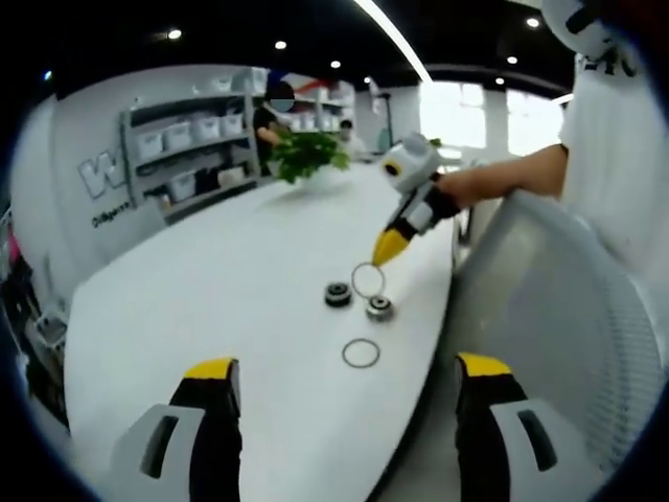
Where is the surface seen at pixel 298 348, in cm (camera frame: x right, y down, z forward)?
(-5.5, 11.6, 26.0)

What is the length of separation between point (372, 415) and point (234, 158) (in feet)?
10.388

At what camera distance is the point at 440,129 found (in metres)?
4.020

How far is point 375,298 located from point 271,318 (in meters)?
0.156

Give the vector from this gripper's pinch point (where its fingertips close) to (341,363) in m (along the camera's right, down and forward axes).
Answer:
(-0.004, 0.066, 0.123)

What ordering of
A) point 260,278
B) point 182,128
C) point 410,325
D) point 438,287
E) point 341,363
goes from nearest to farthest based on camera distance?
1. point 341,363
2. point 410,325
3. point 438,287
4. point 260,278
5. point 182,128

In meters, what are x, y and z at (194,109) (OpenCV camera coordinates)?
(-1.686, -1.692, 1.704)

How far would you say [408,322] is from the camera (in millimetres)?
283

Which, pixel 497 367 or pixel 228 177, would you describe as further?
pixel 228 177

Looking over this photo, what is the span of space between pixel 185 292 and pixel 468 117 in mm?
5446

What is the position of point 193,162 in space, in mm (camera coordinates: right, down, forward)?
(-1789, -1137, 2074)

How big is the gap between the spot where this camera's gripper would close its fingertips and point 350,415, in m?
0.118

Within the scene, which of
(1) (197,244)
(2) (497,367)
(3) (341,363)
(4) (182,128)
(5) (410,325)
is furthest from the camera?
(4) (182,128)

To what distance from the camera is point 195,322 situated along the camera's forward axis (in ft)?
0.994

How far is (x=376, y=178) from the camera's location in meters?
1.187

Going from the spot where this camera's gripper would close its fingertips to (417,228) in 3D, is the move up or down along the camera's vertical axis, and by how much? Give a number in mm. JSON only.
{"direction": "up", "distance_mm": 93}

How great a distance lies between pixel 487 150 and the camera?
367.0cm

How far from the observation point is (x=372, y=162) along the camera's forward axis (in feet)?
6.108

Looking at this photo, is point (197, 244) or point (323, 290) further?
point (197, 244)

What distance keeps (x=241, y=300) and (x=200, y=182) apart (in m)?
2.278

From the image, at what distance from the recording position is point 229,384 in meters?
0.076

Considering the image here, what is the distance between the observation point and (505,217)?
0.860 feet

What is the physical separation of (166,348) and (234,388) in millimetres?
294

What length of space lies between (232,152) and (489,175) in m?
3.071

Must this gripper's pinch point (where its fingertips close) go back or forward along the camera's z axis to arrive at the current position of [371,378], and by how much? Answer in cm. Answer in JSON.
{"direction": "forward", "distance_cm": 10.1}

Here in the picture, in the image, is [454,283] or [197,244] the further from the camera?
[197,244]

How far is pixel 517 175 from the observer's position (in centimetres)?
23.3
